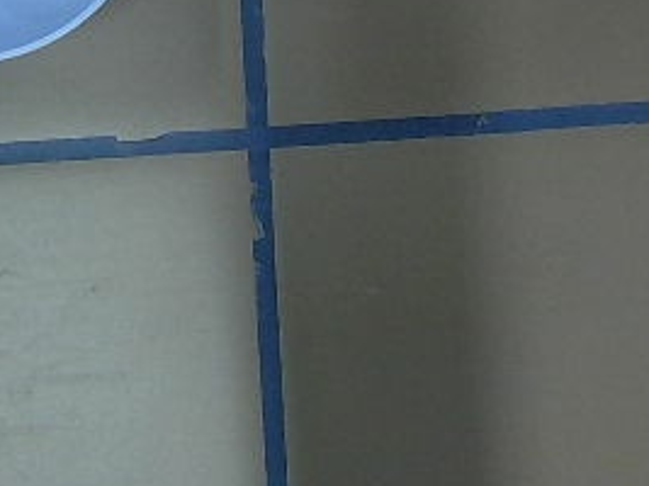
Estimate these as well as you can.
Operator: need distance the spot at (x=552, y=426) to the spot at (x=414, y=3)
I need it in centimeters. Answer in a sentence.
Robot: Going straight from the spot at (x=552, y=426) to the spot at (x=414, y=3) covers 20.8 centimetres.
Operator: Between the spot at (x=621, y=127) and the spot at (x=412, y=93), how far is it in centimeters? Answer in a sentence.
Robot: The segment joining the spot at (x=412, y=93) and the spot at (x=621, y=127) has a length of 9.7 centimetres.
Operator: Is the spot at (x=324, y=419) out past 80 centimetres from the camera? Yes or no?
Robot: no
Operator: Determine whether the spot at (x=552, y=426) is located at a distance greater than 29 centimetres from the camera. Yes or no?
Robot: yes
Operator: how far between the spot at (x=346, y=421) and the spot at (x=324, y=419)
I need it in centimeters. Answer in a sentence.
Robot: Taking depth into account, the spot at (x=346, y=421) and the spot at (x=324, y=419) are 1.0 centimetres apart.
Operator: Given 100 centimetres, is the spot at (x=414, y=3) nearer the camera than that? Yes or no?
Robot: yes
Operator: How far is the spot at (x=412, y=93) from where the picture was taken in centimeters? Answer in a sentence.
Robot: The spot at (x=412, y=93) lies at roughly 51.5 centimetres from the camera.
